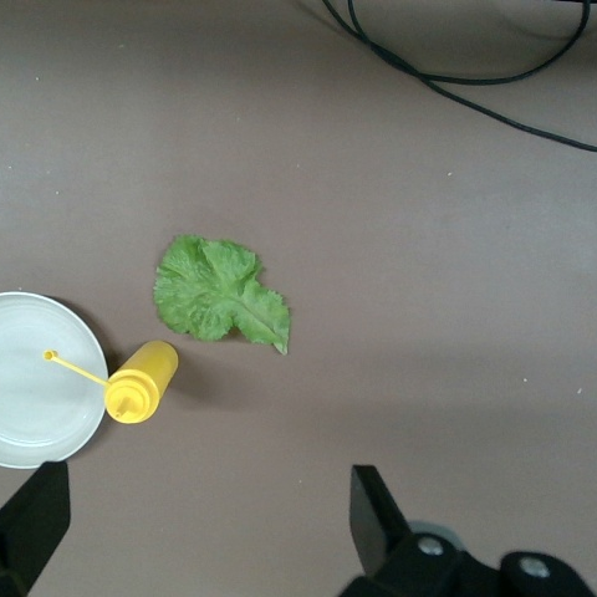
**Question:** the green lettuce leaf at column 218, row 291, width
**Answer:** The true width of the green lettuce leaf at column 218, row 291 is 14.7 centimeters.

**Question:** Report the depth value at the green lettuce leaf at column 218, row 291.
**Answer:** From the viewpoint of this photo, the green lettuce leaf at column 218, row 291 is 53.4 centimeters away.

